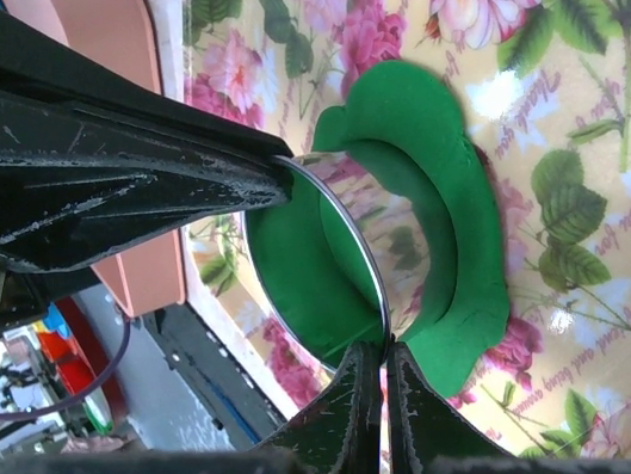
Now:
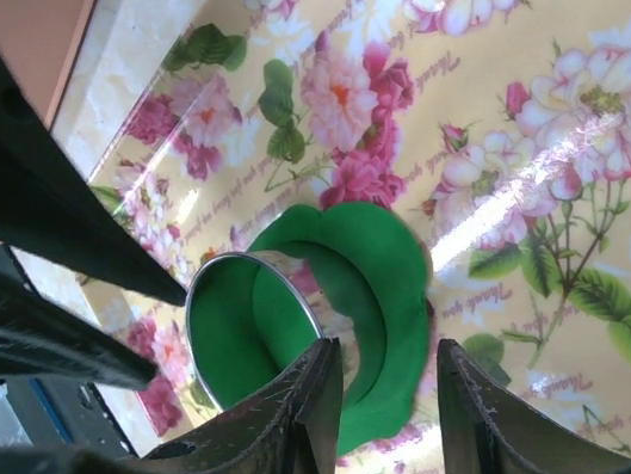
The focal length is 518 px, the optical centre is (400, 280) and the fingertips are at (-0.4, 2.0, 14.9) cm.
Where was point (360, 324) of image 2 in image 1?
[418, 206]
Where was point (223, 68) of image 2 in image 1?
[232, 19]
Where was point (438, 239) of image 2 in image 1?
[456, 60]
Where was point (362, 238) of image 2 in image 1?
[384, 108]
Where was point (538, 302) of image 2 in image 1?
[597, 67]
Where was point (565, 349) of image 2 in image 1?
out of view
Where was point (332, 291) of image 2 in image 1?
[378, 172]
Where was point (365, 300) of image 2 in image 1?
[416, 181]
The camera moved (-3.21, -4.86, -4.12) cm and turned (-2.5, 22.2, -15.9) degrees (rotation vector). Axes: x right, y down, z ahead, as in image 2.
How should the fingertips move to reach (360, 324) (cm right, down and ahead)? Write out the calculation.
Same point in image 1: (418, 206)
Lens distortion: small
Corrected for the turn = (418, 206) rotated by (2.5, -22.2, 15.9) degrees = (237, 157)
Parallax in y = 157 − 324 = -167 px
Pixels from centre = 157 − 280 = -123 px
Depth = (focal length × move down − pixels from centre × move ahead) ÷ parallax = (518 × (-4.86) − (-123) × (-4.12)) ÷ (-167) = (-2517.48 − 506.76) ÷ (-167) = -3024.24 ÷ (-167) = 18.1 cm
Right of the camera = (x − centre x) × depth ÷ focal length = (360 − 400) × 18.1 ÷ 518 = -1.4 cm
Down from the camera = (y − centre y) × depth ÷ focal length = (324 − 280) × 18.1 ÷ 518 = 1.5 cm
From the fingertips = (right, down, depth) − fingertips = (-1.4, 1.5, 18.1) − (-0.4, 2.0, 14.9) = (-1.0, -0.5, 3.2) cm
Would closing now pinch that exact spot? no
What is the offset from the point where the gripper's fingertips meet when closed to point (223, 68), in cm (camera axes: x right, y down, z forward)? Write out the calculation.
Same point in image 1: (232, 19)
Lens distortion: small
Corrected for the turn = (232, 19) rotated by (2.5, -22.2, 15.9) degrees = (69, -145)
Parallax in y = -145 − 68 = -213 px
Pixels from centre = -145 − 280 = -425 px
Depth = (focal length × move down − pixels from centre × move ahead) ÷ parallax = (518 × (-4.86) − (-425) × (-4.12)) ÷ (-213) = (-2517.48 − 1751) ÷ (-213) = -4268.48 ÷ (-213) = 20.0 cm
Right of the camera = (x − centre x) × depth ÷ focal length = (223 − 400) × 20.0 ÷ 518 = -6.8 cm
Down from the camera = (y − centre y) × depth ÷ focal length = (68 − 280) × 20.0 ÷ 518 = -8.2 cm
From the fingertips = (right, down, depth) − fingertips = (-6.8, -8.2, 20.0) − (-0.4, 2.0, 14.9) = (-6.4, -10.2, 5.1) cm
Would closing now pinch that exact spot? no
